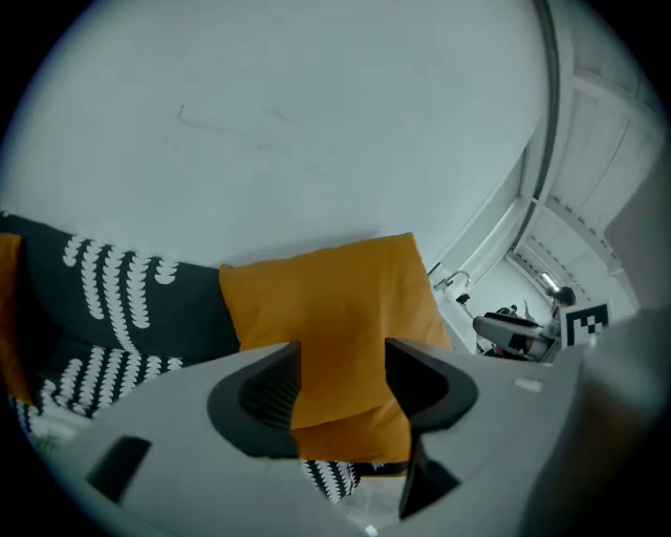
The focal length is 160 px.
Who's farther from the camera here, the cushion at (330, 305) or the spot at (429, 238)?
the spot at (429, 238)
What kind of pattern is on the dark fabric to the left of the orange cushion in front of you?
White leaf-like stripes
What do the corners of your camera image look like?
Dark, with rounded vignetting
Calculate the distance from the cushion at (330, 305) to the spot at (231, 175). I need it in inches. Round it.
11 inches
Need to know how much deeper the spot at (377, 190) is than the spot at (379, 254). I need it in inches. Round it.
2 inches
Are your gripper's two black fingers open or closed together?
Open, with a gap between them
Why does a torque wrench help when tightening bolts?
It lets you tighten a bolt to a set torque, so it is neither too loose nor too tight.
